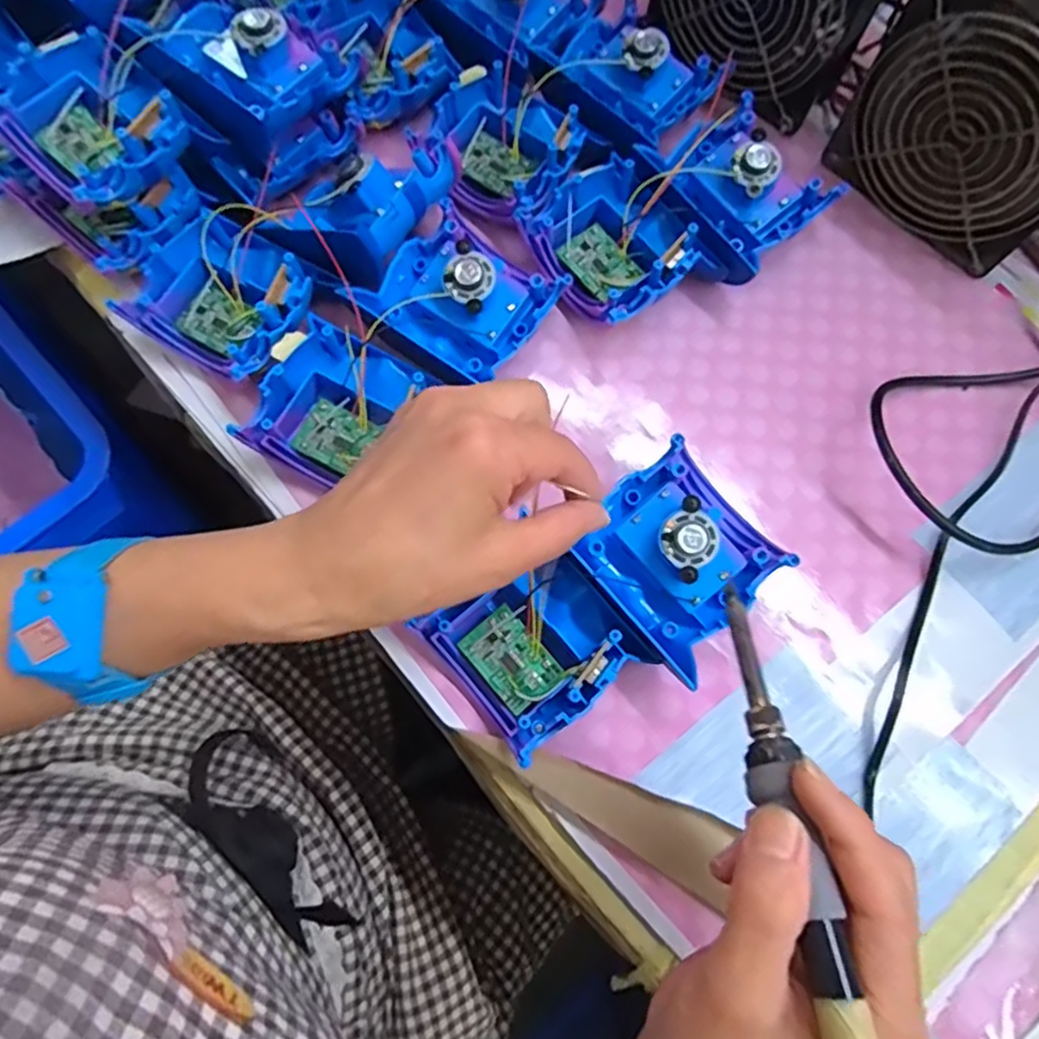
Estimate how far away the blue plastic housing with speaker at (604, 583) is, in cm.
31.5
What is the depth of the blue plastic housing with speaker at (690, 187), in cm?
37.6
